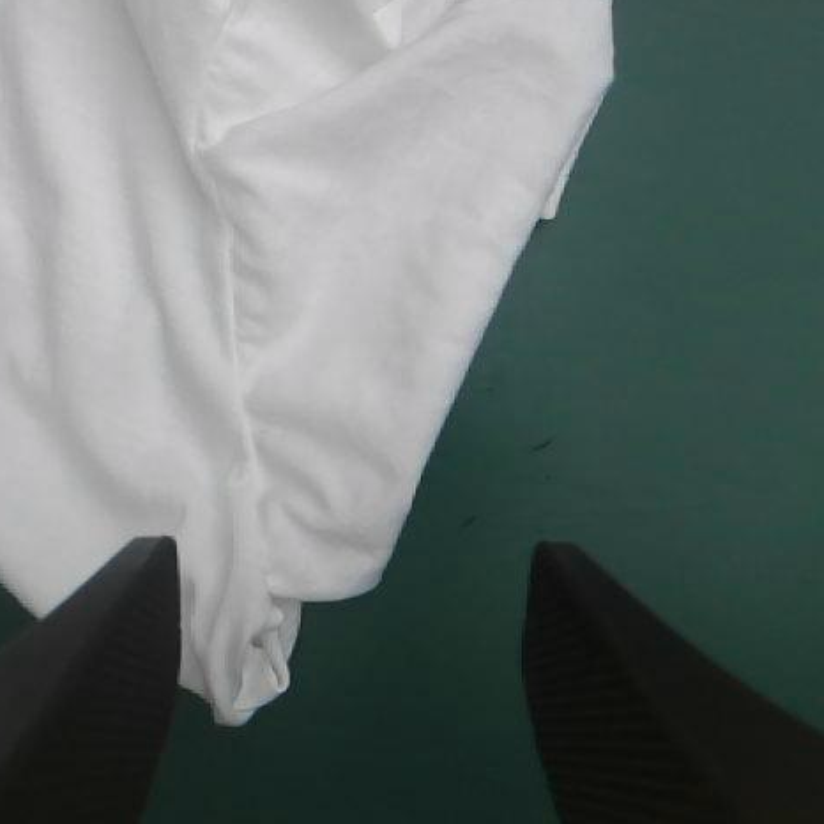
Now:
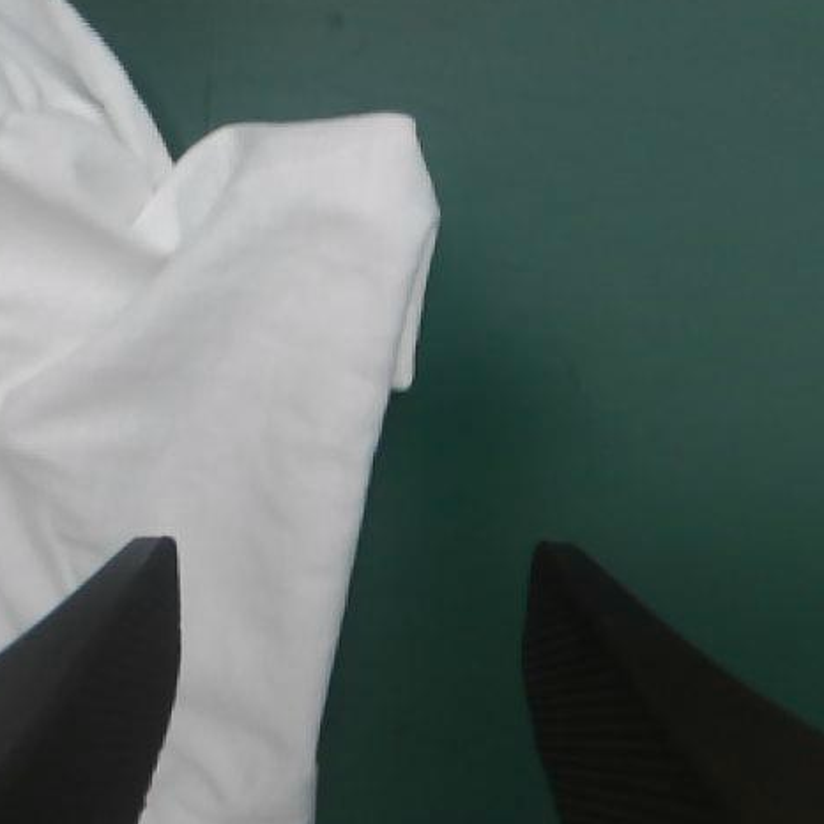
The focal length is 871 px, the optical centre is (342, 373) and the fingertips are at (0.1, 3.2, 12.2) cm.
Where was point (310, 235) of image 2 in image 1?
[512, 61]
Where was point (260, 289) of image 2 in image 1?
[458, 96]
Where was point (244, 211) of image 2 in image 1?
[466, 25]
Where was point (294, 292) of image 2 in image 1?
[485, 106]
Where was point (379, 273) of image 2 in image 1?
[560, 104]
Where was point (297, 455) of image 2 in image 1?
[457, 240]
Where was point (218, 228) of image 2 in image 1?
[442, 33]
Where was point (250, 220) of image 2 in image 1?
[468, 33]
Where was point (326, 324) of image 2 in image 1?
[506, 137]
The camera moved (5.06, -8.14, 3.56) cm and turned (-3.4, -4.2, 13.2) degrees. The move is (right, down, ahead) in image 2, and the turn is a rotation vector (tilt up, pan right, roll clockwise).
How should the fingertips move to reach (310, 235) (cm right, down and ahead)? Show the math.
Same point in image 1: (512, 61)
Lens distortion: small
With the camera's turn undone = (512, 61) rotated by (3.4, 4.2, -13.2) degrees = (498, -43)
Parallax in y = -43 - 235 = -278 px
Pixels from centre = -43 - 373 = -416 px
Depth = (focal length * move down - pixels from centre * move ahead) / parallax = (871 * (-8.14) - (-416) * 3.56) / (-278) = (-7089.94 - (-1480.96)) / (-278) = -5608.98 / (-278) = 20.2 cm
Right of the camera = (x - centre x) * depth / focal length = (310 - 342) * 20.2 / 871 = -0.7 cm
Down from the camera = (y - centre y) * depth / focal length = (235 - 373) * 20.2 / 871 = -3.2 cm
Offset = (right, down, depth) - fingertips = (-0.7, -3.2, 20.2) - (0.1, 3.2, 12.2) = (-0.8, -6.4, 8.0) cm
Between the fingers? no
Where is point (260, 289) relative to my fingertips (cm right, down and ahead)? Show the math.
Same point in image 1: (458, 96)
Lens distortion: small
With the camera's turn undone = (458, 96) rotated by (3.4, 4.2, -13.2) degrees = (452, 8)
Parallax in y = 8 - 289 = -281 px
Pixels from centre = 8 - 373 = -365 px
Depth = (focal length * move down - pixels from centre * move ahead) / parallax = (871 * (-8.14) - (-365) * 3.56) / (-281) = (-7089.94 - (-1299.4)) / (-281) = -5790.54 / (-281) = 20.6 cm
Right of the camera = (x - centre x) * depth / focal length = (260 - 342) * 20.6 / 871 = -1.9 cm
Down from the camera = (y - centre y) * depth / focal length = (289 - 373) * 20.6 / 871 = -2.0 cm
Offset = (right, down, depth) - fingertips = (-1.9, -2.0, 20.6) - (0.1, 3.2, 12.2) = (-2.0, -5.2, 8.4) cm
Between the fingers? no
